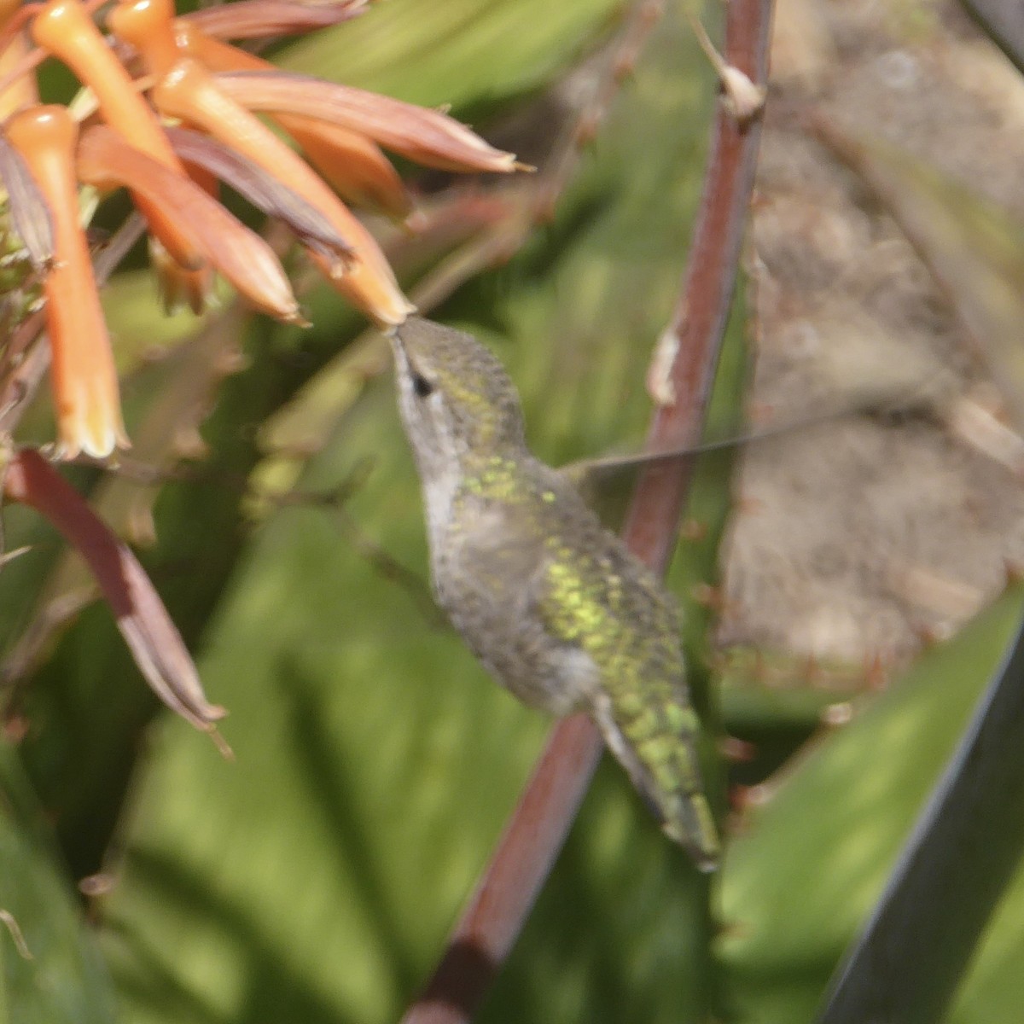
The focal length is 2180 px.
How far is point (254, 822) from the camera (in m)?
0.272
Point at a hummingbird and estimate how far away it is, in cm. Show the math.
Location: (546, 575)
Endpoints: (394, 329), (713, 866)
Apparent size = sqrt((713 - 394)^2 + (866 - 329)^2) = 625 px
Physical size: about 8.0 cm
Distance from the camera = focal length * physical size / apparent size = 2180 * 8.0 / 625 = 27.9 cm
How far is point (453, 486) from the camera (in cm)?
27.8
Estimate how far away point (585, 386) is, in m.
0.276
